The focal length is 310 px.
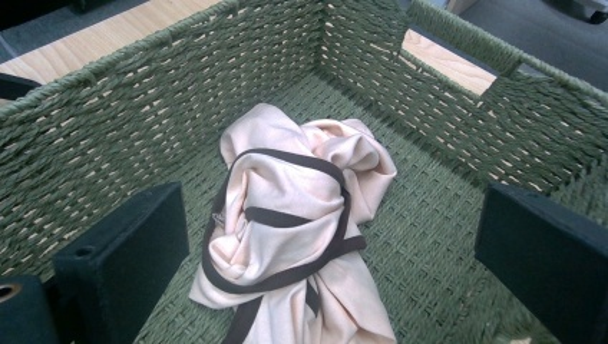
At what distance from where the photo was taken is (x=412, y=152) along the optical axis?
0.30 metres

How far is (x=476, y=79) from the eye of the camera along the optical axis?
364mm

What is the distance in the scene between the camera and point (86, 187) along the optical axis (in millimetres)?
218

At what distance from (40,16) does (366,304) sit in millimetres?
1710

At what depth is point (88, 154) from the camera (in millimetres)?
202

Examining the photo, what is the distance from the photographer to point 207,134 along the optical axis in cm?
28.1

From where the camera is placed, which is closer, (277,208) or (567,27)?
(277,208)

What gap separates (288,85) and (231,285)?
0.22 m

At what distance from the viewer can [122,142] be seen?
0.22 metres

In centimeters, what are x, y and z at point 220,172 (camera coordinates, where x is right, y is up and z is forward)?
(-7.3, -0.1, 27.4)

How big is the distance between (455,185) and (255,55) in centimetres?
21.2

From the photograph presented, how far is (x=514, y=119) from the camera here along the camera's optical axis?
0.24 metres

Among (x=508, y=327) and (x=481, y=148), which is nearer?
(x=508, y=327)

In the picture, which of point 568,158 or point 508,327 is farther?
point 568,158

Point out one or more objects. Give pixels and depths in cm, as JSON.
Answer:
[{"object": "green woven basket", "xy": [122, 136], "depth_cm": 21.4}]

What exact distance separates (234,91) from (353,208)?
145 mm

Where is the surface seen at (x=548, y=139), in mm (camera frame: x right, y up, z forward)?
(180, 23, 227)

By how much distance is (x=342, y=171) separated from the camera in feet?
0.72
